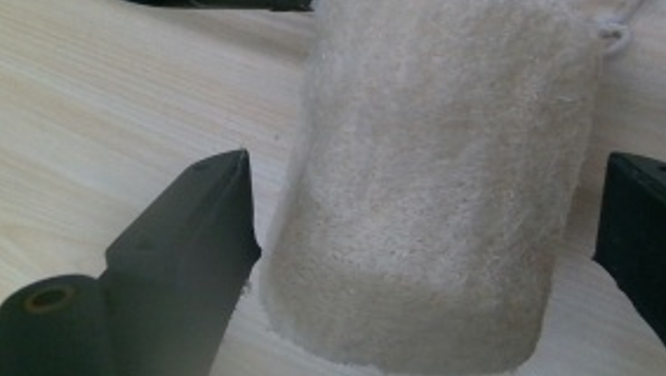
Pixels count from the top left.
The camera's distance to the pale loofah sponge at (436, 177) comes out to 7 cm.
The camera's distance to point (175, 130) comes out to 18 cm.
The camera's distance to point (262, 367) comes out to 20 cm.
The camera's distance to point (469, 353) comes out to 8 cm.
